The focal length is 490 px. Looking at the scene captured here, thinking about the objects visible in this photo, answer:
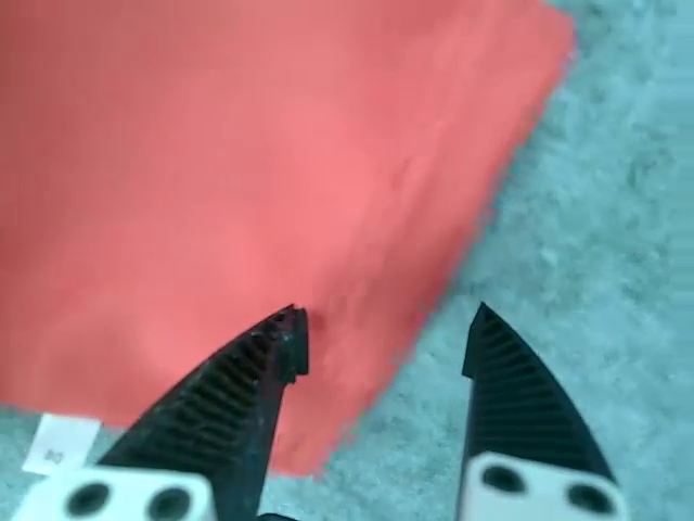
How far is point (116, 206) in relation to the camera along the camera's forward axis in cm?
14.0

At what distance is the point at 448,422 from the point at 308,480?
0.203ft

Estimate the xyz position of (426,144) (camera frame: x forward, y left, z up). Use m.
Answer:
(0.126, -0.022, 0.028)

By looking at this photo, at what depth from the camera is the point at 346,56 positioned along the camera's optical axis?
12.0 cm

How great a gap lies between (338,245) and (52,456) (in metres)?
0.147

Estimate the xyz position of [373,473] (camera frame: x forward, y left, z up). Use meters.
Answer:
(0.192, -0.013, -0.086)

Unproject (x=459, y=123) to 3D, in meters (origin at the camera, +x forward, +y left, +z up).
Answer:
(0.123, -0.030, 0.032)

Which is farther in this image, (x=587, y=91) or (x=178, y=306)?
(x=178, y=306)

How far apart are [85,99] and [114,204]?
29 millimetres

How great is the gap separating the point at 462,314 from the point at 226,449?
0.095 meters

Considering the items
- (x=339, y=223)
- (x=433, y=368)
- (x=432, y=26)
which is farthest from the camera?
(x=433, y=368)

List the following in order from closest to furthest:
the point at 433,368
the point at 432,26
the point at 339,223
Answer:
the point at 432,26 < the point at 339,223 < the point at 433,368

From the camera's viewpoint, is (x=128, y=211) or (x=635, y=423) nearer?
(x=128, y=211)

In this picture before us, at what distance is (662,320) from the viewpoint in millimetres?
155

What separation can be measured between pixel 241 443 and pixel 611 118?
0.388 feet

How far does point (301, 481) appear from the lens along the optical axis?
19.7 cm

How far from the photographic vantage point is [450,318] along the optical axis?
15.8 centimetres

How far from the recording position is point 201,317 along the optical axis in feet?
0.507

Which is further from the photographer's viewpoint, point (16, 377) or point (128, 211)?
point (16, 377)

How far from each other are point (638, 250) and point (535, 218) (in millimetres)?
32

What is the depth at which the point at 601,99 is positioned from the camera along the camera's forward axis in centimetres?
12.6

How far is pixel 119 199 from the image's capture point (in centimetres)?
13.9

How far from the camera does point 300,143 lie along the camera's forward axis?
5.12 inches
